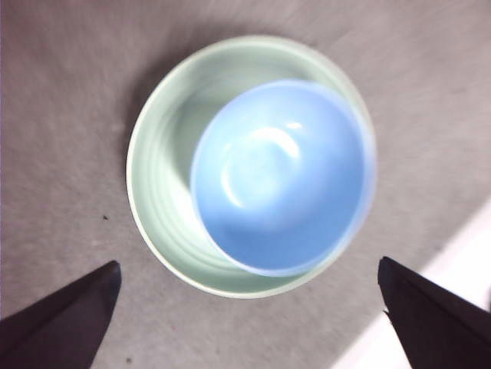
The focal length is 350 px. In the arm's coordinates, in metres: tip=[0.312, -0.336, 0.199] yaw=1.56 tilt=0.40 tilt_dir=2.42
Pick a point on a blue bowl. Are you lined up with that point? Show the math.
Blue bowl: pixel (284, 168)
Spot straight below the gripper: (205, 217)
Error right in the picture ≈ 0.073 m
Error up in the picture ≈ 0.033 m
Picture right, in the arm's axes = (cos(yaw), sin(yaw)) = (cos(1.56), sin(1.56)) = (0.011, 1.000)
Picture up, in the arm's axes = (-sin(yaw), cos(yaw)) = (-1.000, 0.011)
Move = error right × picture right + error up × picture up = 0.073 × (0.011, 1.000) + 0.033 × (-1.000, 0.011) = (-0.032, 0.073) m
Target = tip + move = (0.312, -0.336) + (-0.032, 0.073) = (0.280, -0.263) m
Distance to move = √((-0.032)² + 0.073²) = 0.080 m
Lined up (within 0.02 m)? 0.080 ≥ 0.02, so no
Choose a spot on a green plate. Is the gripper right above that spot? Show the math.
Green plate: pixel (232, 65)
Spot straight below the gripper: (205, 217)
Error right in the picture ≈ 0.026 m
Error up in the picture ≈ 0.112 m
Picture right, in the arm's axes = (cos(yaw), sin(yaw)) = (cos(1.56), sin(1.56)) = (0.011, 1.000)
Picture up, in the arm's axes = (-sin(yaw), cos(yaw)) = (-1.000, 0.011)
Move = error right × picture right + error up × picture up = 0.026 × (0.011, 1.000) + 0.112 × (-1.000, 0.011) = (-0.112, 0.027) m
Target = tip + move = (0.312, -0.336) + (-0.112, 0.027) = (0.200, -0.309) m
Distance to move = √((-0.112)² + 0.027²) = 0.115 m
Lined up (within 0.02 m)? 0.115 ≥ 0.02, so no
